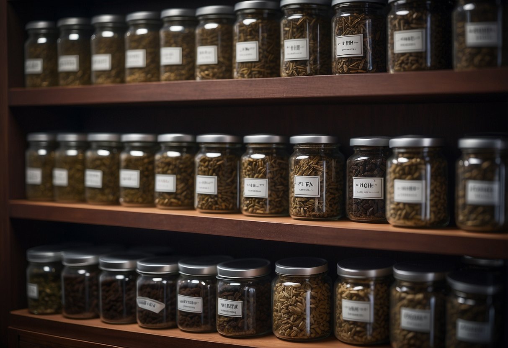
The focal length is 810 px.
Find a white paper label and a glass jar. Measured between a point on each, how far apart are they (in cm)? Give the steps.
White paper label: pixel (482, 193), depth ~ 108.6 cm
Glass jar: pixel (416, 183), depth ~ 113.3 cm
Gap in the image plane ~ 7.9 cm
Depth gap = 113.3 - 108.6 = 4.7 cm
Distance = sqrt(gap in the image plane**2 + depth gap**2) = sqrt(7.9**2 + 4.7**2) = 9.2 cm
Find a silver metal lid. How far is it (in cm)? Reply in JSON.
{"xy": [421, 271], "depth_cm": 115.3}
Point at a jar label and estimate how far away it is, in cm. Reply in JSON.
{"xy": [409, 41], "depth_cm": 113.2}
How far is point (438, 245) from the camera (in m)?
1.105
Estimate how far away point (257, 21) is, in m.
1.252
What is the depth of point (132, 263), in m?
1.348
